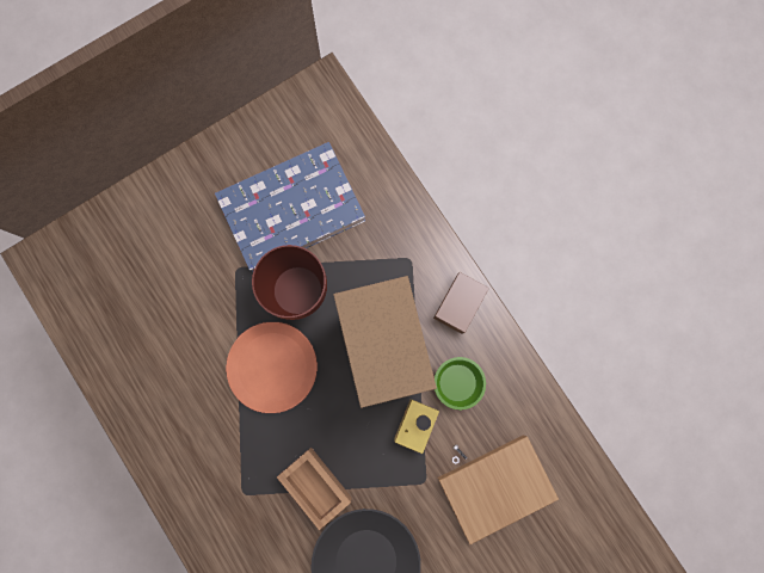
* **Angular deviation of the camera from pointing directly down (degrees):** 8°
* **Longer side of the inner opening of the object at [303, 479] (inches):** 3 inches
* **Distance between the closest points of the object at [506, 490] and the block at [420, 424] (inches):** 2 inches
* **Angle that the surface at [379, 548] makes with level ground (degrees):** 0°
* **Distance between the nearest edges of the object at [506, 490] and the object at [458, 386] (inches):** 3 inches
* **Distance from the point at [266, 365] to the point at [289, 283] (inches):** 5 inches
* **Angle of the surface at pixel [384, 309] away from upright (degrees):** 90°
